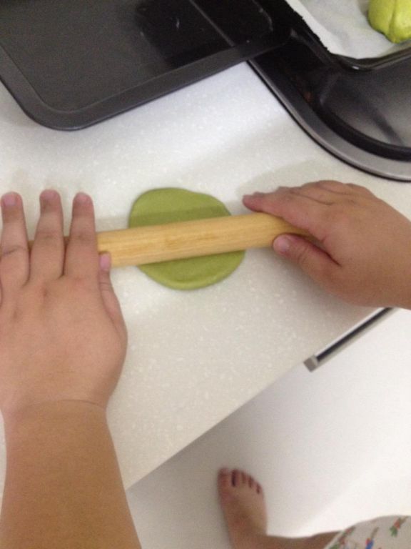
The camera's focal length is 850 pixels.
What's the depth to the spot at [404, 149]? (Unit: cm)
75.6 centimeters

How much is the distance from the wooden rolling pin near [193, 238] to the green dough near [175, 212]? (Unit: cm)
4.5 centimeters

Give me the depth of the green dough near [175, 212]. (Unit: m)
0.696 meters

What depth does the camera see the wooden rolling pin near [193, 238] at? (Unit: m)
0.660 meters

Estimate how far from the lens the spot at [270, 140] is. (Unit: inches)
29.3 inches

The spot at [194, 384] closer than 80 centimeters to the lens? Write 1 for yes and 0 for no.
1

